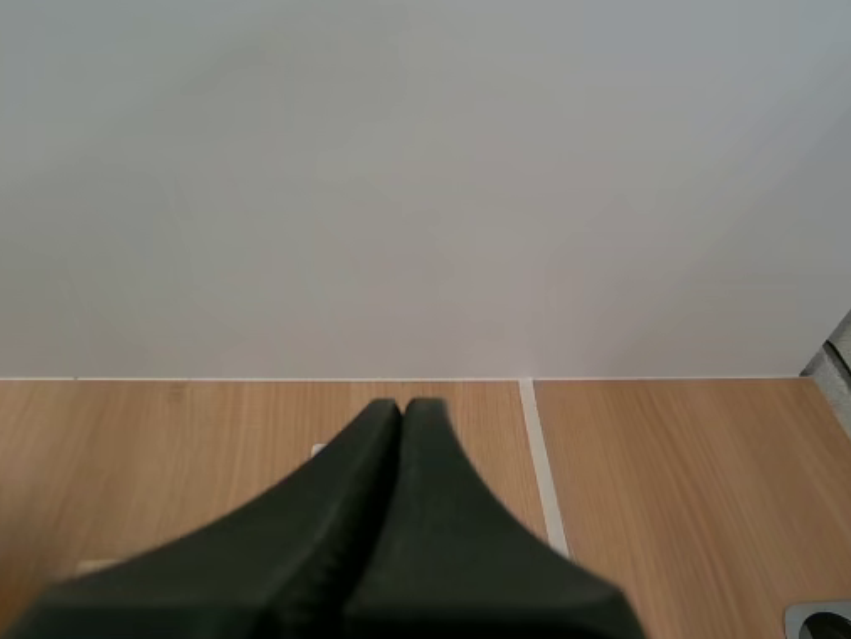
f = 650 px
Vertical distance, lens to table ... 43.2 cm
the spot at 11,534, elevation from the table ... 0.0 cm
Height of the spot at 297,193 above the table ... 19.3 cm
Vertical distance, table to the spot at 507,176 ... 21.2 cm
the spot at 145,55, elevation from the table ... 27.9 cm
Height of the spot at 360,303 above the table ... 9.4 cm
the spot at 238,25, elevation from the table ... 29.8 cm
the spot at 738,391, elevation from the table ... 0.0 cm
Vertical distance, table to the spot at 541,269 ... 13.2 cm
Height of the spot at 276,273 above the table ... 12.2 cm
